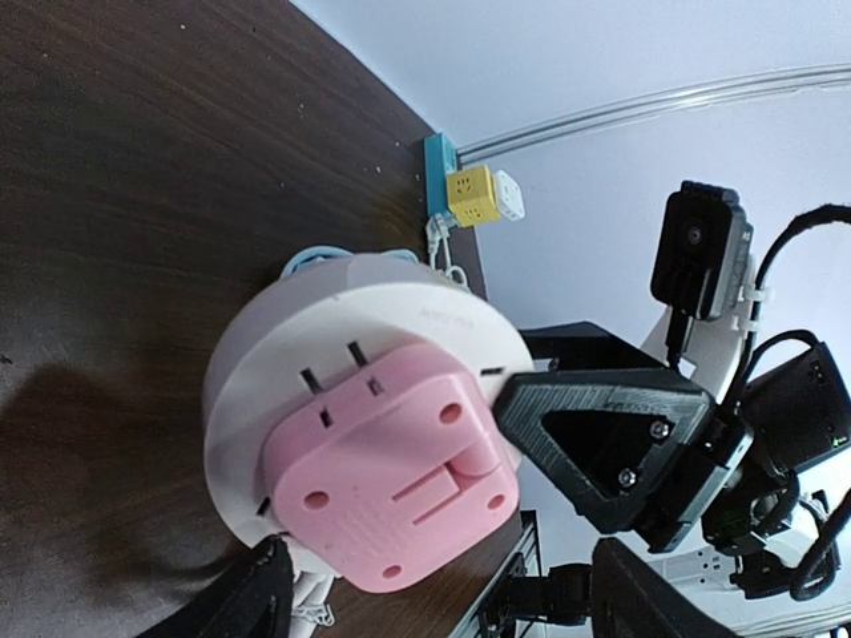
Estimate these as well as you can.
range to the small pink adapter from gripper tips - 0.9 inches.
